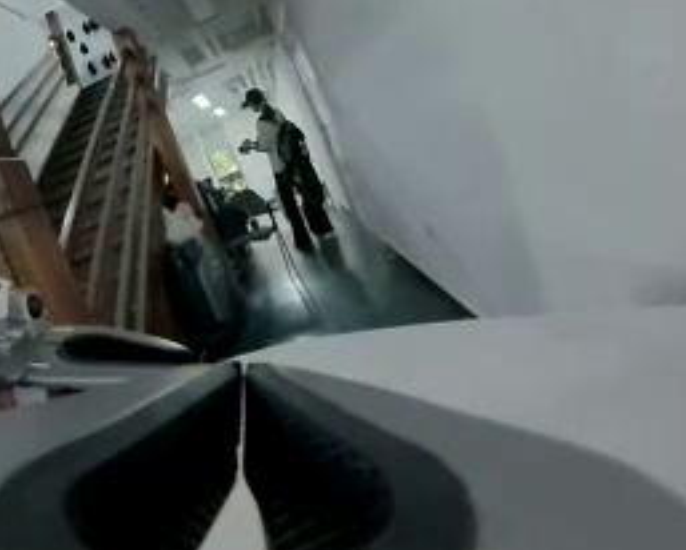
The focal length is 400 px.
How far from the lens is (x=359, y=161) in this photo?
9.460 ft

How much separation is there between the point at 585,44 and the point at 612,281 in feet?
1.55

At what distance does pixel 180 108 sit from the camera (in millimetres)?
3913

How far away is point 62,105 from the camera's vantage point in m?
3.80

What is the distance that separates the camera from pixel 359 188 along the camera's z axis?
3.42m

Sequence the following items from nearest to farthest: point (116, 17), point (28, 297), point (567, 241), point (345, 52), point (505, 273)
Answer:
point (28, 297) < point (567, 241) < point (505, 273) < point (345, 52) < point (116, 17)

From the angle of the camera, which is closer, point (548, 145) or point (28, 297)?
point (28, 297)

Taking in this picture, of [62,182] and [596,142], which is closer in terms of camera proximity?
[596,142]

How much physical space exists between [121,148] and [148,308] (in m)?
0.88

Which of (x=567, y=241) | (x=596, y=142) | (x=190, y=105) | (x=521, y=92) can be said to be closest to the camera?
(x=596, y=142)

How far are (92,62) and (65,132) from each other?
195.5 centimetres

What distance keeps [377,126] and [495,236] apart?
39.90 inches

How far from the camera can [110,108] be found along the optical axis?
1.90m

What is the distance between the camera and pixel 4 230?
0.83m

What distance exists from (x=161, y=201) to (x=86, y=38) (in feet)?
14.01

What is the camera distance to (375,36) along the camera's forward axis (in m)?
1.41

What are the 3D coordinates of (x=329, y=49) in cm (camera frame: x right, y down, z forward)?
(-3.6, -131.2, 213.0)

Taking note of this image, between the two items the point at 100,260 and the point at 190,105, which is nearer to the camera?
the point at 100,260

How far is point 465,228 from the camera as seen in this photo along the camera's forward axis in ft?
4.93

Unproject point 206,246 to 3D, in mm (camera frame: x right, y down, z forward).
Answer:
(-905, -165, 2612)

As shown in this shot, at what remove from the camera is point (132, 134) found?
2199 mm

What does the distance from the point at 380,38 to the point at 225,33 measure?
3.29 meters

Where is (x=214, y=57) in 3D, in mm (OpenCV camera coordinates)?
(-1374, -2390, 3844)
